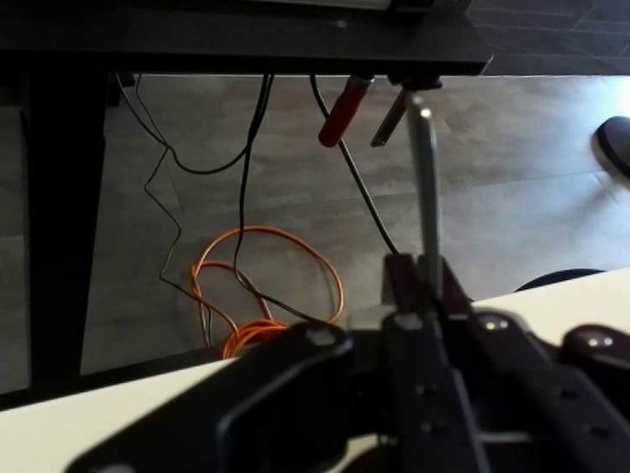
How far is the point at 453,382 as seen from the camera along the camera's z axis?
10.0 cm

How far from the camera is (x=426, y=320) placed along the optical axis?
0.131 metres

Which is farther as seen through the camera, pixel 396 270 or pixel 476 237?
pixel 476 237

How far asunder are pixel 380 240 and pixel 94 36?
1.179m

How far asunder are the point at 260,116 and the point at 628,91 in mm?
1935

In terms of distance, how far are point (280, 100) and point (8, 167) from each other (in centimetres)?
70.9

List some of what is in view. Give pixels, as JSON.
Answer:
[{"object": "spoon", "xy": [427, 189]}]

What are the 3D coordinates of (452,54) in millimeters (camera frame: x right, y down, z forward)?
(105, -139, 475)

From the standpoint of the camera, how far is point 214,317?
1215 mm

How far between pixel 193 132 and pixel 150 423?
1.454 meters

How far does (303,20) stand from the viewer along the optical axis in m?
0.428

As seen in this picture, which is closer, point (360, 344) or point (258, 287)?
point (360, 344)

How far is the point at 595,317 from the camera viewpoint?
338mm

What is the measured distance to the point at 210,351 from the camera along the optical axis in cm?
112.6

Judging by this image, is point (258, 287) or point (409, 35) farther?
point (258, 287)

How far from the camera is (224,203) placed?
139.9 cm

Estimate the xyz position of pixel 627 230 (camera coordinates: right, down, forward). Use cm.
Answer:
(91.6, -1.9, 185.8)

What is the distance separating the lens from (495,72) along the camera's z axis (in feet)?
7.073
